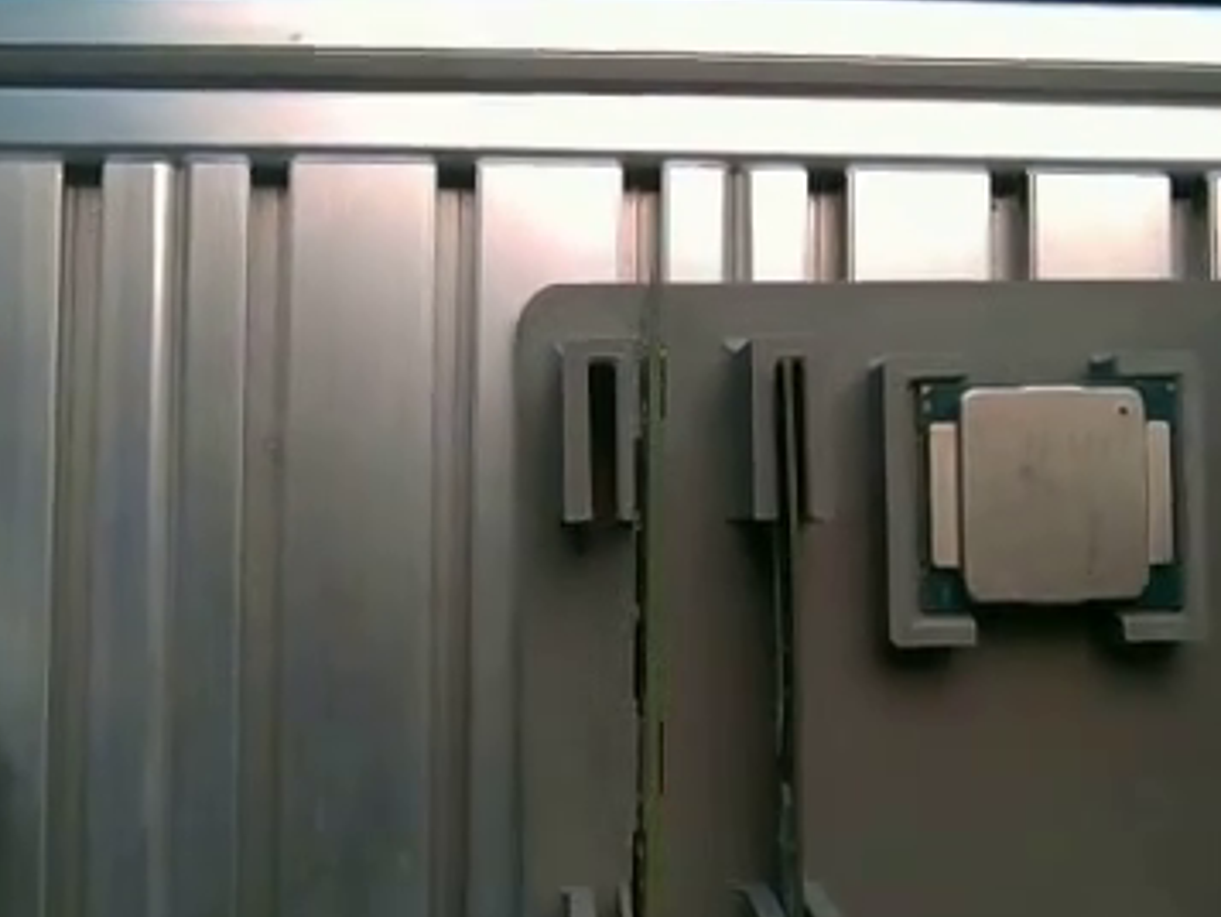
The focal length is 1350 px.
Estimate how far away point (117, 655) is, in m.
0.282
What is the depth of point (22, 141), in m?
0.286
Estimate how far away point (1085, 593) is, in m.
0.265
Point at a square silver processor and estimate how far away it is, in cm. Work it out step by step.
Pixel: (1048, 467)
Opposite edges: (1043, 388), (1043, 603)
Size in the image = 603 - 388 = 215 px
Actual size ≈ 4.3 cm
Distance = focal length × actual size / size in the image = 1350 × 4.3 / 215 = 27.0 cm
